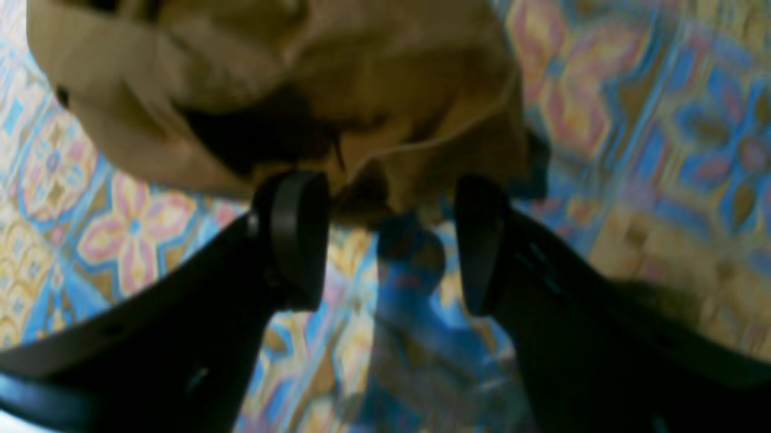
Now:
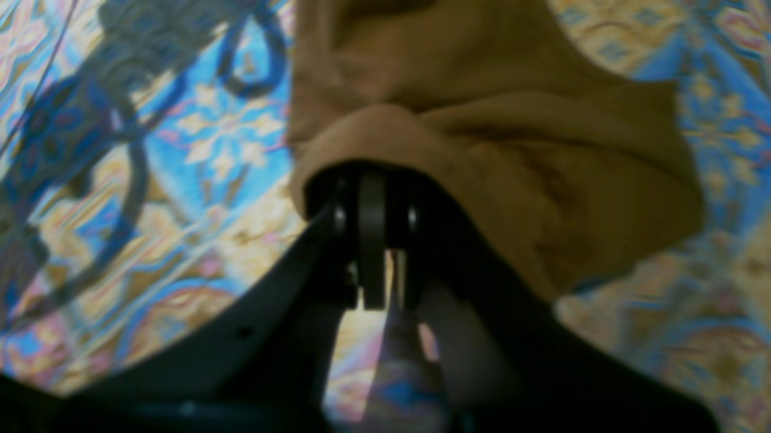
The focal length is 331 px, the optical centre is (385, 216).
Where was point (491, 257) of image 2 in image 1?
on the gripper
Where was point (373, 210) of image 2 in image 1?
moved
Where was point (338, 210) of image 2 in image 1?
on the gripper
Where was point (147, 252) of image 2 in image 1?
out of view
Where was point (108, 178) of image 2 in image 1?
out of view
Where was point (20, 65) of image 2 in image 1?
out of view
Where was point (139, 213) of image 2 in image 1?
out of view
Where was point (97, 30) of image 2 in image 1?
out of view
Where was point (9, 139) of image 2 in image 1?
out of view
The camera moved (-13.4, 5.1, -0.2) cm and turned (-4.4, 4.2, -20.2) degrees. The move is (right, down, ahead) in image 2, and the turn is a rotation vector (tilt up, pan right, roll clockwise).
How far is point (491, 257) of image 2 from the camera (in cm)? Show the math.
In image 1: it moves with the camera, so can't triangulate
Depth ≈ 7.7 cm
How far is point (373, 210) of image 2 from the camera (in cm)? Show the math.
In image 1: it moved, so can't triangulate
Depth ≈ 8.6 cm
